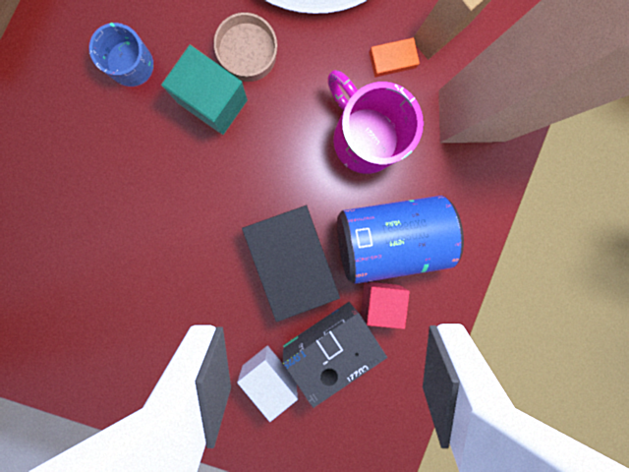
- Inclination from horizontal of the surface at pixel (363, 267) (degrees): 32 deg
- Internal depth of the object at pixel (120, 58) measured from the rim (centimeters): 3.2cm
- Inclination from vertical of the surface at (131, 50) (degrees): 90 deg
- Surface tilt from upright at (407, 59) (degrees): 90 deg
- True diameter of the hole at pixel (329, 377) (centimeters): 1.7cm
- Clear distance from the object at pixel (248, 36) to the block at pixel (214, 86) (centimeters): 1.0cm
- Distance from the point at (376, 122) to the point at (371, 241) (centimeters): 14.5cm
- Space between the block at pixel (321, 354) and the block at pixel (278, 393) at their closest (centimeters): 1.0cm
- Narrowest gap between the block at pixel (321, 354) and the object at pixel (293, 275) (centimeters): 1.7cm
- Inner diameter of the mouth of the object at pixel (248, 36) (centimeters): 5.9cm
